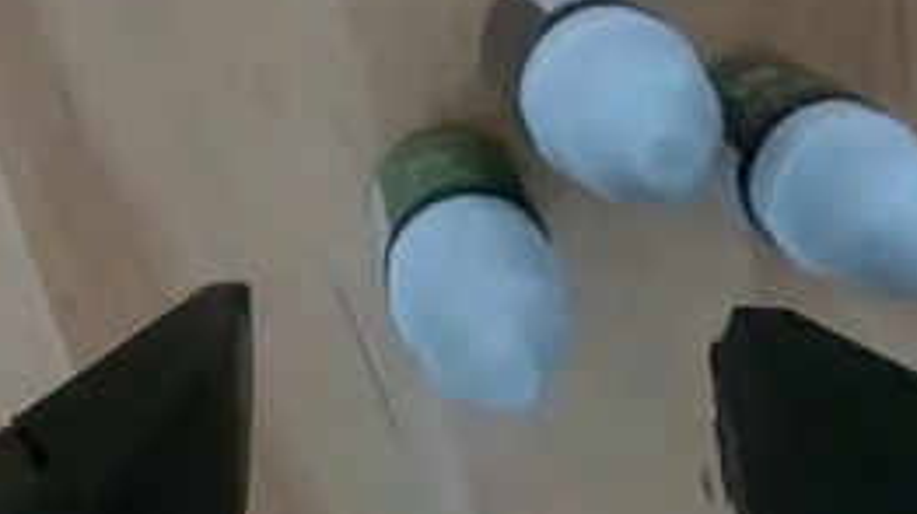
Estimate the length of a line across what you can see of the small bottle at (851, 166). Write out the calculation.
Actual size ≈ 1.7 cm
Edges: (795, 259), (884, 112)
Apparent size = √((884 − 795)² + (259 − 112)²) = 172 px
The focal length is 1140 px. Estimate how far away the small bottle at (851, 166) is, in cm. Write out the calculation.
Depth = focal length × actual size ÷ apparent size = 1140 × 1.7 ÷ 172 = 11.3 cm
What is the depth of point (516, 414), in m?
0.156
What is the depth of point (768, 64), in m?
0.140
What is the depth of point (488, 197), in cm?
11.9
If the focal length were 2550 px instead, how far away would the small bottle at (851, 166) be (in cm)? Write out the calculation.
Depth = focal length × actual size ÷ apparent size = 2550 × 1.7 ÷ 172 = 25.2 cm
